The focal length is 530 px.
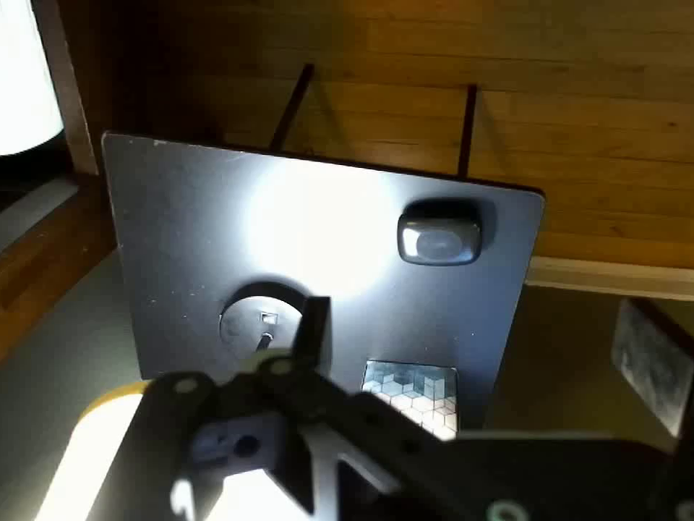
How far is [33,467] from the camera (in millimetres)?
728

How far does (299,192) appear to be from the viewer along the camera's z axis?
22.55 inches

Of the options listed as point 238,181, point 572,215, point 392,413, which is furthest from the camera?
point 572,215

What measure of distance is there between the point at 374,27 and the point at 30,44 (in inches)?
25.53

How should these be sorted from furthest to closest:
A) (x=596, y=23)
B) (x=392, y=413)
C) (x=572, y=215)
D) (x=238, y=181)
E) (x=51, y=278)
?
1. (x=572, y=215)
2. (x=596, y=23)
3. (x=51, y=278)
4. (x=238, y=181)
5. (x=392, y=413)

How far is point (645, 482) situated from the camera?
0.269 feet

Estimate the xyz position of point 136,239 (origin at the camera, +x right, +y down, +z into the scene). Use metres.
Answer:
(-0.249, -0.024, 0.641)

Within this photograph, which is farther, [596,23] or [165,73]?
[165,73]

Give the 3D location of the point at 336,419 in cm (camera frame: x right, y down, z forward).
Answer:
(-0.2, 2.7, 9.1)

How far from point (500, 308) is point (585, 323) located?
617mm

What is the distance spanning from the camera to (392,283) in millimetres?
612

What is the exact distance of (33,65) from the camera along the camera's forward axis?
0.717 meters

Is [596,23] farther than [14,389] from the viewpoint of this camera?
Yes

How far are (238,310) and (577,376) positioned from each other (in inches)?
27.08

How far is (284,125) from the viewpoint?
1.048m

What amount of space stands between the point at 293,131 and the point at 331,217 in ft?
2.404

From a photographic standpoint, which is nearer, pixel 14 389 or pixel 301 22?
pixel 14 389

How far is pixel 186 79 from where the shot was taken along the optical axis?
1.242 m

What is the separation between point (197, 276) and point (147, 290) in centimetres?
7.5

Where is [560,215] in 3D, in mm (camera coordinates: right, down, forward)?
(508, -106, 1240)

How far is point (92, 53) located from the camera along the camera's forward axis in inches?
30.80

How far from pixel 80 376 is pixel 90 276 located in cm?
17.1

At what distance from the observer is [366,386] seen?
0.645 meters
